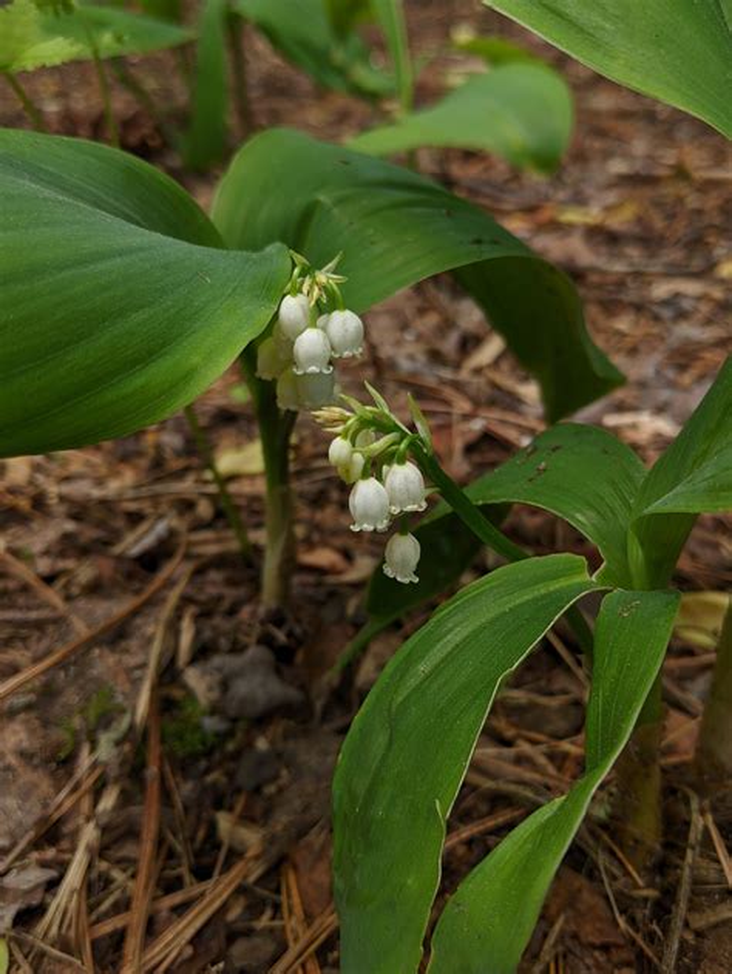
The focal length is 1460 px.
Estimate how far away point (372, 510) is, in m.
0.305
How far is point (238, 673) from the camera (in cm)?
39.9
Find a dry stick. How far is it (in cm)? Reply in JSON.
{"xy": [159, 649], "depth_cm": 40.7}
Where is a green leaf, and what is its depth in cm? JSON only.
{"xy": [411, 250], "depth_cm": 35.2}
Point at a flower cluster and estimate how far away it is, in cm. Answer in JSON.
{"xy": [379, 477], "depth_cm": 31.8}
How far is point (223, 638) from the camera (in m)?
0.415
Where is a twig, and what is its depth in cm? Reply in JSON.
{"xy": [220, 483], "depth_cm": 41.6}
